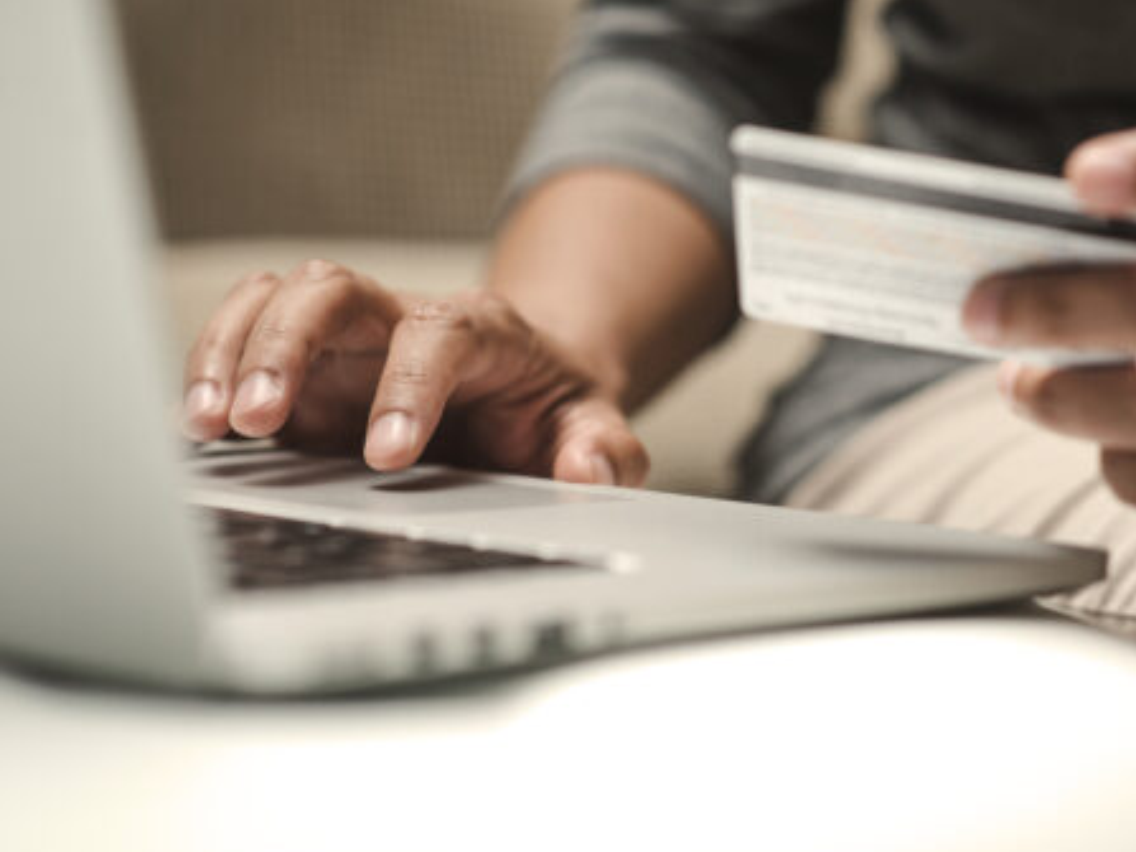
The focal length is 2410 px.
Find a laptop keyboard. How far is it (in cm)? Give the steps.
Position in the image: (349, 553)
Edge pixels: (222, 548), (588, 568)
Size in the image = sqrt((588 - 222)^2 + (568 - 548)^2) = 367 px
True size ≈ 7.2 cm
Distance from the camera = focal length * true size / size in the image = 2410 * 7.2 / 367 = 47.3 cm
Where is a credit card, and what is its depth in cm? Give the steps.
Position in the image: (900, 240)
Edge pixels: (738, 219), (1134, 260)
Size in the image = sqrt((1134 - 738)^2 + (260 - 219)^2) = 398 px
True size ≈ 8.4 cm
Distance from the camera = focal length * true size / size in the image = 2410 * 8.4 / 398 = 50.9 cm
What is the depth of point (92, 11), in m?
0.369
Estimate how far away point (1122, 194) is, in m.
0.481
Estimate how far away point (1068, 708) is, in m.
0.436
